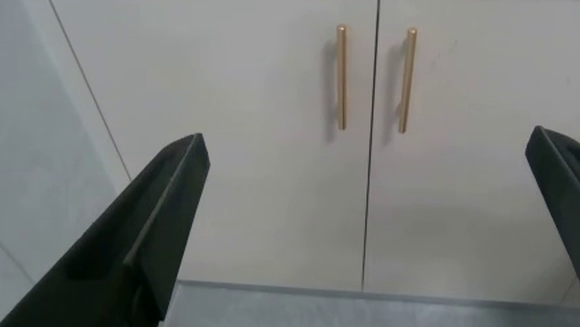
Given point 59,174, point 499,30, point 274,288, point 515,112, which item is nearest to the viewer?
point 499,30

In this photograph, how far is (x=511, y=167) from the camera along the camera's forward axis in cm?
59.3

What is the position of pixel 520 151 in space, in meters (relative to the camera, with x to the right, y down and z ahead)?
(0.325, -0.016, 0.571)

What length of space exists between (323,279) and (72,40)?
0.59 m

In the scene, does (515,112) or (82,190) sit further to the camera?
(82,190)

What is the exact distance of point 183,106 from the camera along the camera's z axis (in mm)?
618

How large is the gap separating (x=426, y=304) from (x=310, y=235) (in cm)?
37.4

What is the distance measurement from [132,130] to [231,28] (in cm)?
24.1

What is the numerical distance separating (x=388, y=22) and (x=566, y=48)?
8.30 inches

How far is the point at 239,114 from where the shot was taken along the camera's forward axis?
0.61m

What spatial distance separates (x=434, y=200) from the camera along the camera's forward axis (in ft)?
2.18

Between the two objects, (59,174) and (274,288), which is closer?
(59,174)

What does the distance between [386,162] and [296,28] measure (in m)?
0.24

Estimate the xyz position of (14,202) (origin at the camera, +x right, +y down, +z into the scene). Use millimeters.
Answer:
(-340, 48, 560)

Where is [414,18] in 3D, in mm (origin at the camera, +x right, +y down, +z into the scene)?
(141, -166, 477)

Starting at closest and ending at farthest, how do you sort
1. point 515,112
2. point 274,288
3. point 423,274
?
point 515,112
point 423,274
point 274,288

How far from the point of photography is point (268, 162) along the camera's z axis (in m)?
0.66

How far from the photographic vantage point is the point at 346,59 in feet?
1.73

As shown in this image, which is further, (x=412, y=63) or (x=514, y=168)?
(x=514, y=168)

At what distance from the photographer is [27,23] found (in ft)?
1.85

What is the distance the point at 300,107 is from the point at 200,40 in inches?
6.00

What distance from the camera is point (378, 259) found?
79.0 cm

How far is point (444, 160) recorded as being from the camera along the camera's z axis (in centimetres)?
60.7
